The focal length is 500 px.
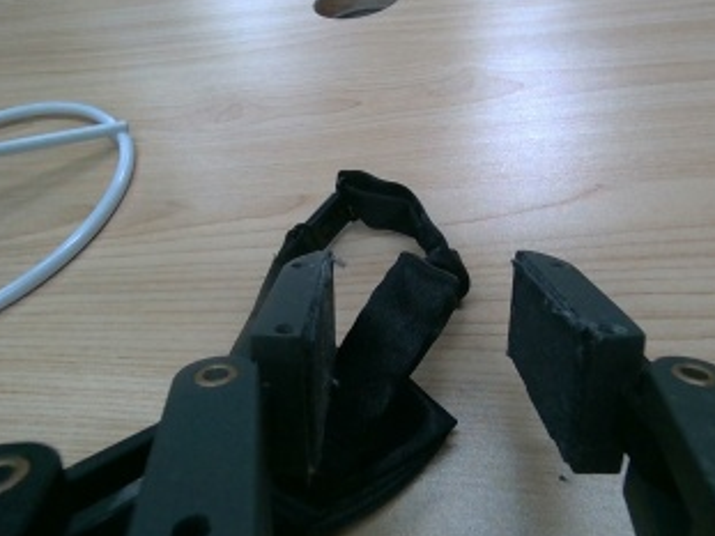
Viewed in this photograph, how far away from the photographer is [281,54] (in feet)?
0.818

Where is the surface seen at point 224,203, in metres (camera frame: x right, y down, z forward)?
(-0.048, -0.023, 0.184)

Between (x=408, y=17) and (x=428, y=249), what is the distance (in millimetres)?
165

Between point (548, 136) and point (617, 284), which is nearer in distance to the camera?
point (617, 284)

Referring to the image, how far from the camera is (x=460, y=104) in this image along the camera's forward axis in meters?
0.197

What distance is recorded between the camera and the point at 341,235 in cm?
16.3

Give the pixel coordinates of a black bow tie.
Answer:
(382, 337)

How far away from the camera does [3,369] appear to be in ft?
0.505

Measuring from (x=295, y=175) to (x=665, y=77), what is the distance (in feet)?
0.484

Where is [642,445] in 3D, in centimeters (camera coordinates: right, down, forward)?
(3.8, 2.4, 6.5)

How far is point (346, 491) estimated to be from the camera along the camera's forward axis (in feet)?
0.320

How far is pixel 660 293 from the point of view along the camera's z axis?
12.8cm

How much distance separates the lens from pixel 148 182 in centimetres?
20.0

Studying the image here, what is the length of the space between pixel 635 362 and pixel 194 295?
12.8cm

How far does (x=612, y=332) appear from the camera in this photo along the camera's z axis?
0.221ft

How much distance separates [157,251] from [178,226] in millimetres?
12

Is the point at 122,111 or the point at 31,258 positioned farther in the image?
the point at 122,111

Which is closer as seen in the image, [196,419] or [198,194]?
[196,419]
